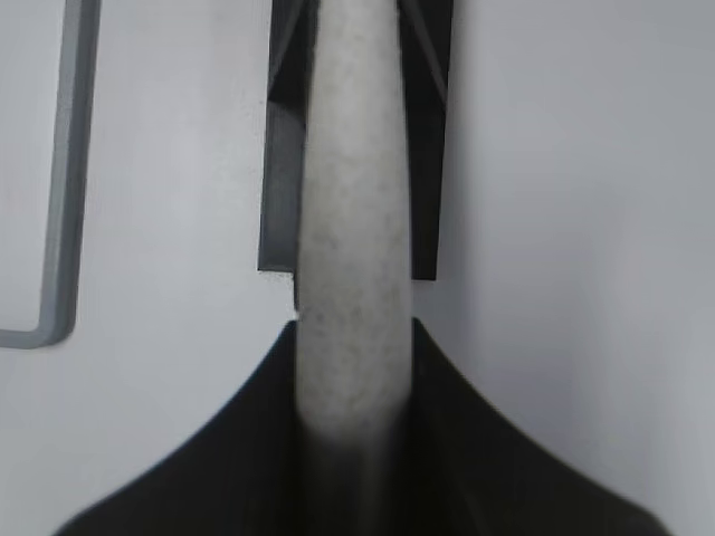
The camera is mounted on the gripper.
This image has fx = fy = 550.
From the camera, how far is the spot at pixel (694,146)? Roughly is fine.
9 inches
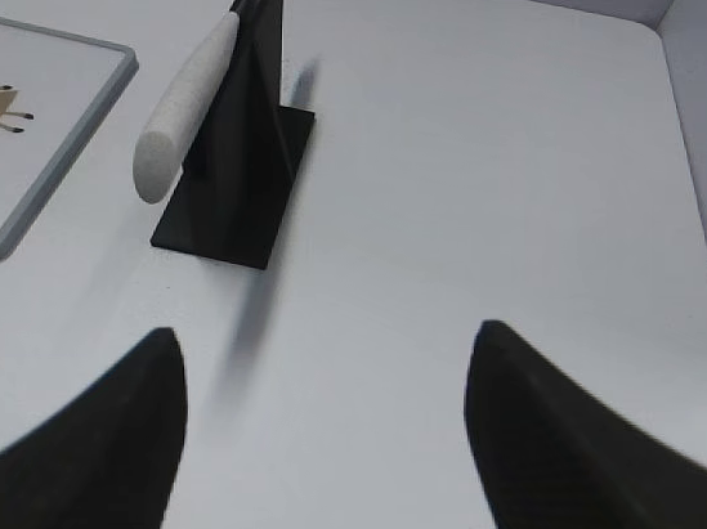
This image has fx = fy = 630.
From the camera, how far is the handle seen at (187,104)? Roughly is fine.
11 inches
